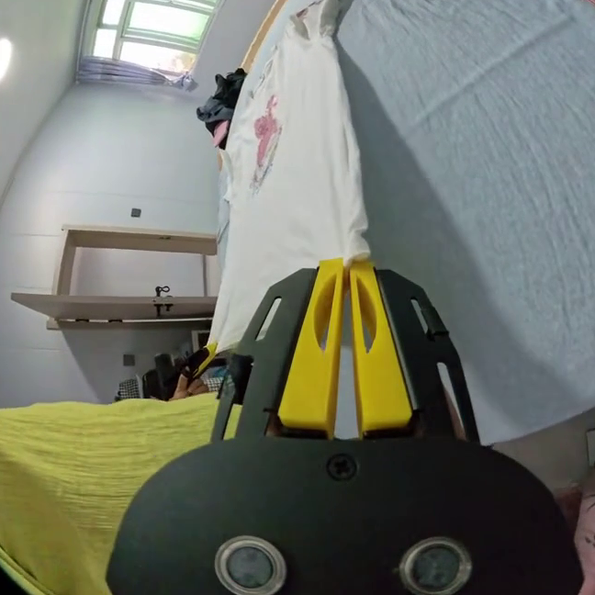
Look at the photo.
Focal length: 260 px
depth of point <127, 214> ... 413 centimeters
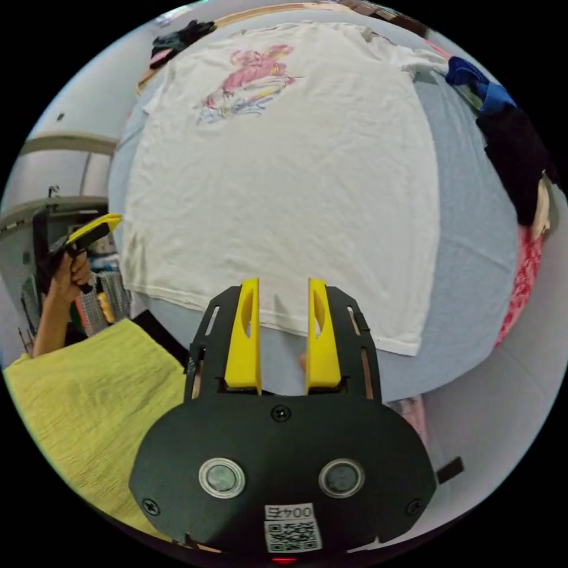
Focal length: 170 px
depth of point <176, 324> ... 55 centimeters
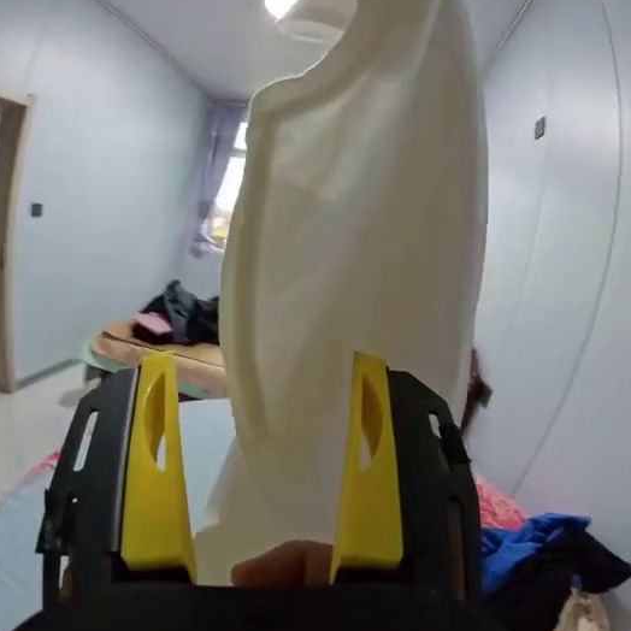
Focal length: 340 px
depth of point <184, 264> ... 685 centimeters
